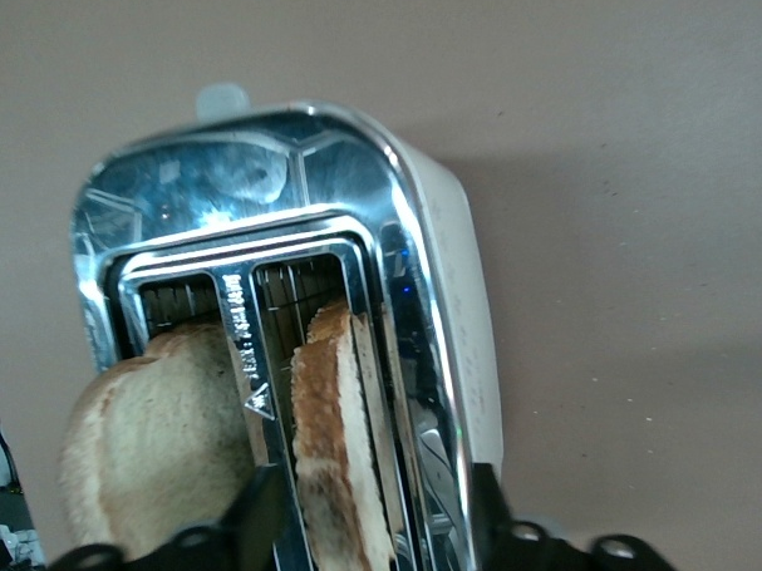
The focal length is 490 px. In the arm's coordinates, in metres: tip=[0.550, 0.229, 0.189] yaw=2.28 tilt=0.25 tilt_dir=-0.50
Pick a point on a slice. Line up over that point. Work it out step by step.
Slice: pixel (339, 491)
Where the gripper would land: (375, 486)
Error right in the image ≈ -0.004 m
Error up in the image ≈ 0.010 m
Image right, in the arm's axes = (cos(yaw), sin(yaw)) = (cos(2.28), sin(2.28)) = (-0.651, 0.759)
Image up, in the arm's axes = (-sin(yaw), cos(yaw)) = (-0.759, -0.651)
Move = error right · image right + error up · image up = -0.004 · (-0.651, 0.759) + 0.010 · (-0.759, -0.651) = (-0.005, -0.010) m
Goal = tip + move = (0.550, 0.229) + (-0.005, -0.010) = (0.545, 0.219) m
Distance to move = √((-0.005)² + (-0.010)²) = 0.011 m
Lined up before the move (within 0.02 m)? 0.011 < 0.02, so yes
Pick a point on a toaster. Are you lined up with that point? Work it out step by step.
Toaster: pixel (246, 218)
Where the gripper would land: (375, 486)
Error right in the image ≈ -0.050 m
Error up in the image ≈ 0.090 m
Image right, in the arm's axes = (cos(yaw), sin(yaw)) = (cos(2.28), sin(2.28)) = (-0.651, 0.759)
Image up, in the arm's axes = (-sin(yaw), cos(yaw)) = (-0.759, -0.651)
Move = error right · image right + error up · image up = -0.050 · (-0.651, 0.759) + 0.090 · (-0.759, -0.651) = (-0.036, -0.097) m
Goal = tip + move = (0.550, 0.229) + (-0.036, -0.097) = (0.514, 0.132) m
Distance to move = √((-0.036)² + (-0.097)²) = 0.103 m
Lined up (within 0.02 m)? 0.103 ≥ 0.02, so no
